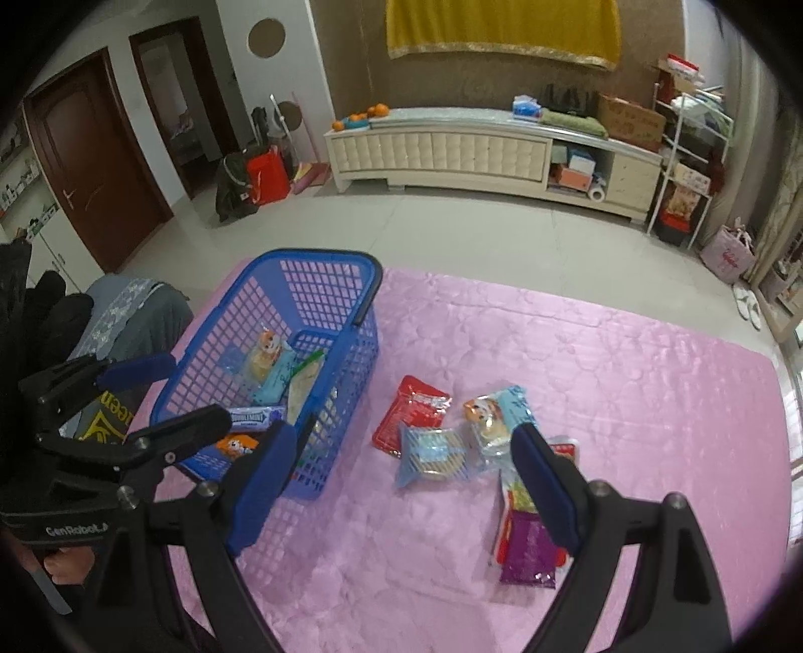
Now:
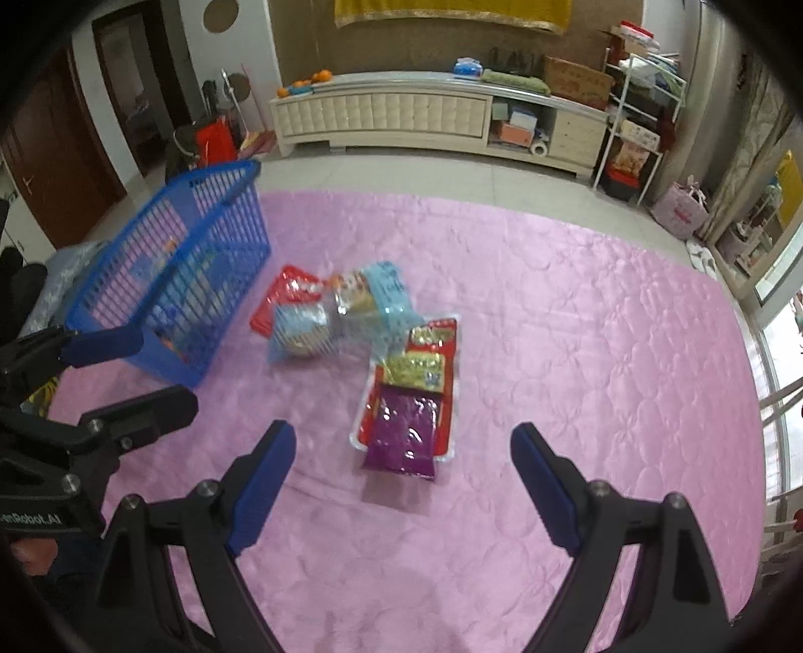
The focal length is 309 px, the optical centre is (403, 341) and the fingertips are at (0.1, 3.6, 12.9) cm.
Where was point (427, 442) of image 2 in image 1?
[551, 558]
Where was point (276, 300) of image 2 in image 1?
[401, 418]
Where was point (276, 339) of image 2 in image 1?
[411, 464]
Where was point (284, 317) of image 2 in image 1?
[418, 443]
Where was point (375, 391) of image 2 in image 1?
[508, 516]
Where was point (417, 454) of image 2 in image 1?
[544, 569]
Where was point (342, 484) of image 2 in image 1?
[474, 591]
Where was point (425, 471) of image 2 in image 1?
[549, 582]
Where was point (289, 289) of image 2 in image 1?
[411, 404]
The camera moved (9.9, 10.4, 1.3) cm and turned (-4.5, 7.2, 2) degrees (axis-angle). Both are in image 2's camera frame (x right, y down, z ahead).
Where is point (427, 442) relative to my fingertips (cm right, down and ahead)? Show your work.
Same point in image 1: (551, 558)
Lens distortion: too large to triangulate
Estimated depth ≈ 23.3 cm
Right of the camera ≈ 1.9 cm
Down from the camera ≈ 7.9 cm
Offset = (right, down, depth) - fingertips = (1.9, 7.9, 23.3) - (0.1, 3.6, 12.9) = (1.8, 4.3, 10.4) cm
Would closing now pinch that exact spot? no
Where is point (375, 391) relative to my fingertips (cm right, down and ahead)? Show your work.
Same point in image 1: (508, 516)
Lens distortion: too large to triangulate
Estimated depth ≈ 26.8 cm
Right of the camera = (x - centre x) · depth / focal length = (375 - 403) · 26.8 / 309 = -2.4 cm
Down from the camera = (y - centre y) · depth / focal length = (391 - 341) · 26.8 / 309 = 4.3 cm
Offset = (right, down, depth) - fingertips = (-2.4, 4.3, 26.8) - (0.1, 3.6, 12.9) = (-2.5, 0.7, 13.9) cm
Would closing now pinch that exact spot? no
